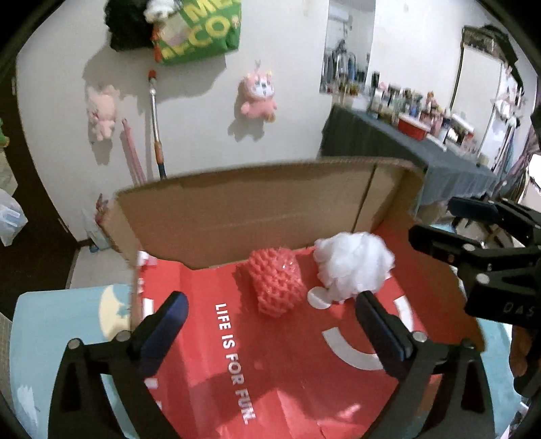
The spot occupied by the coral crocheted ball at x=275, y=272 is where the cardboard box at x=203, y=221 needs to end up; what move in the camera's left/right, up/down and forward/back directions gets it there?

Right: 8.2 centimetres / down: 5.4 centimetres / back: 1.4 centimetres.

Is a finger opening of 3 centimetres wide enough for the coral crocheted ball at x=275, y=272? Reply YES or NO.

NO.

